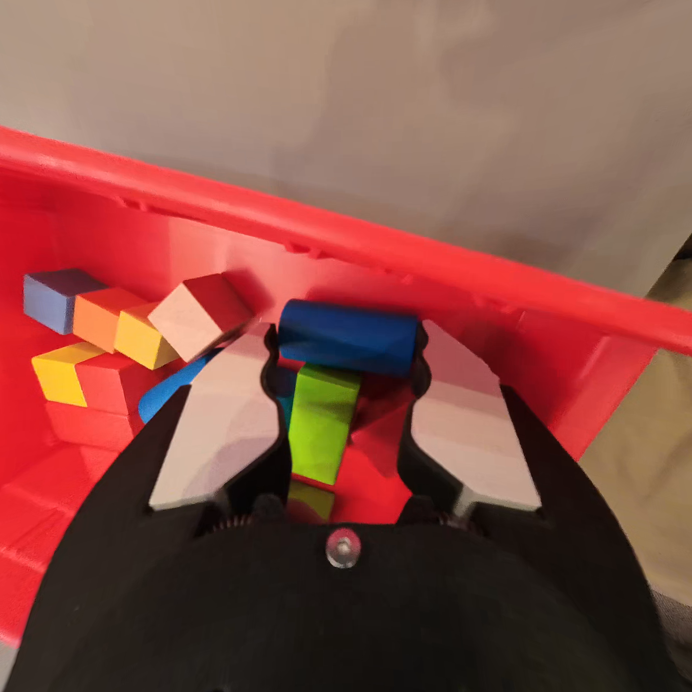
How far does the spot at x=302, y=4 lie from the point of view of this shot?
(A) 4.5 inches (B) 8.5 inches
(A)
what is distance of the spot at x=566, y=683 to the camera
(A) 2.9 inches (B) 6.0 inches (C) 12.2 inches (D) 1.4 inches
(D)
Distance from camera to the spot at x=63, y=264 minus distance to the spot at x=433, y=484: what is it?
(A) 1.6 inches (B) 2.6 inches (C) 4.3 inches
(C)
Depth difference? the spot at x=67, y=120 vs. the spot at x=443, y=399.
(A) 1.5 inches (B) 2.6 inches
(B)
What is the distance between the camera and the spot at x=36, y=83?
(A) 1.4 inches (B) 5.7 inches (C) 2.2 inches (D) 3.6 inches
(B)
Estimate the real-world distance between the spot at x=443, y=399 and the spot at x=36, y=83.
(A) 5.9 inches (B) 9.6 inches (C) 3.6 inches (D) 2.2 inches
(B)
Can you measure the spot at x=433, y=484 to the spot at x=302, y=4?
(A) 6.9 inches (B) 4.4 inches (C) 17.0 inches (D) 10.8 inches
(A)
